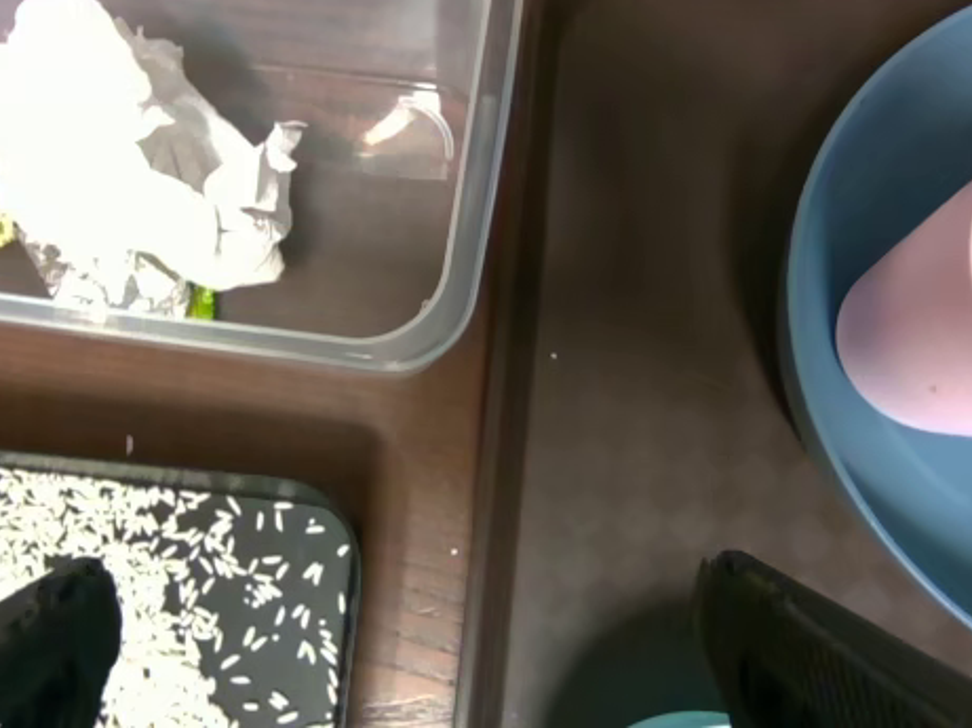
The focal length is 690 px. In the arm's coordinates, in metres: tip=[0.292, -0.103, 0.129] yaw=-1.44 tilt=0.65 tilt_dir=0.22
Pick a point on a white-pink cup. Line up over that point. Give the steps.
White-pink cup: at (956, 313)
Spot straight below the gripper: (427, 529)
Gap right in the image ≈ 0.118 m
Gap up in the image ≈ 0.052 m
Image right, in the arm's axes = (cos(yaw), sin(yaw)) = (cos(-1.44), sin(-1.44)) = (0.130, -0.991)
Image up, in the arm's axes = (-sin(yaw), cos(yaw)) = (0.991, 0.130)
Move = gap right * image right + gap up * image up = 0.118 * (0.130, -0.991) + 0.052 * (0.991, 0.130) = (0.067, -0.110) m
Target = tip + move = (0.292, -0.103) + (0.067, -0.110) = (0.359, -0.213) m
Distance to move = sqrt(0.067^2 + (-0.110)^2) = 0.129 m
Lined up to begin with (within 0.02 m)? 0.129 >= 0.02, so no
